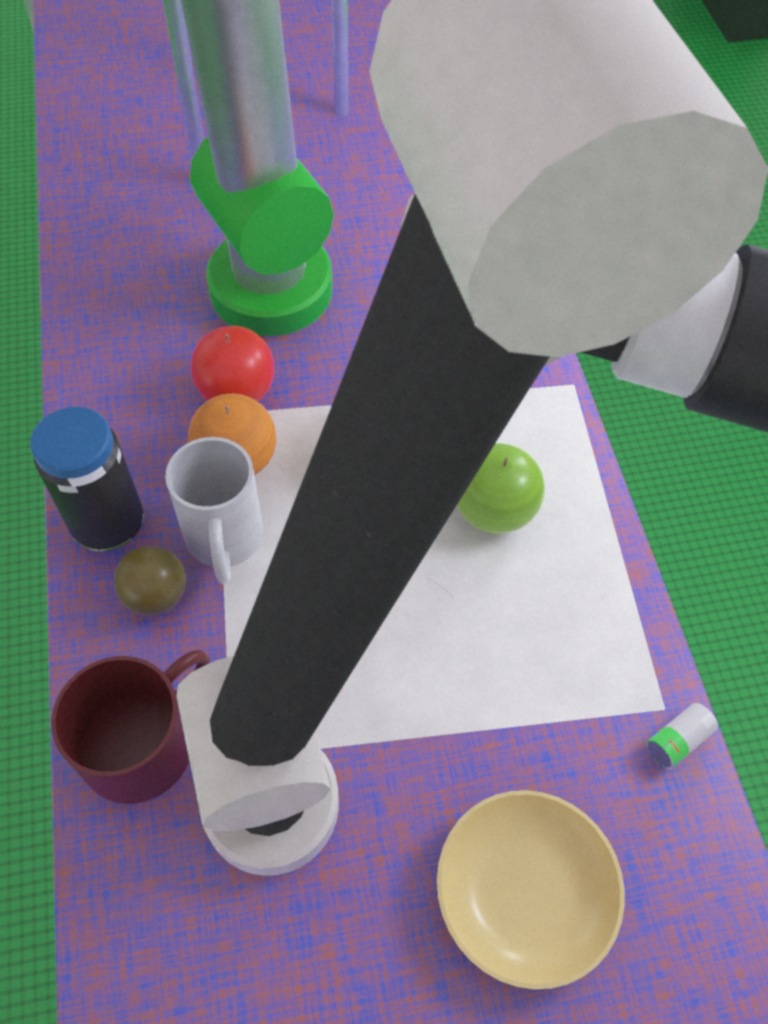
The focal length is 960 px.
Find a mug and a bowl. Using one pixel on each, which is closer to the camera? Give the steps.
Mug: at (214, 484), depth ~ 82.3 cm
Bowl: at (530, 889), depth ~ 68.7 cm
Depths: 68.7 < 82.3
Closer to the camera: bowl
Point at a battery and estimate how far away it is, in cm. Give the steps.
Position in the image: (682, 735)
Edge pixels: (655, 758), (710, 712)
Size in the image = sqrt((710 - 655)**2 + (758 - 712)**2) = 72 px
True size ~ 5.4 cm
Depth = focal length * true size / size in the image = 960 * 5.4 / 72 = 72.0 cm
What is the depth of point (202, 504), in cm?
83.9
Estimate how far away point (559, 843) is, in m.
0.701
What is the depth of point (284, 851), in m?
0.667
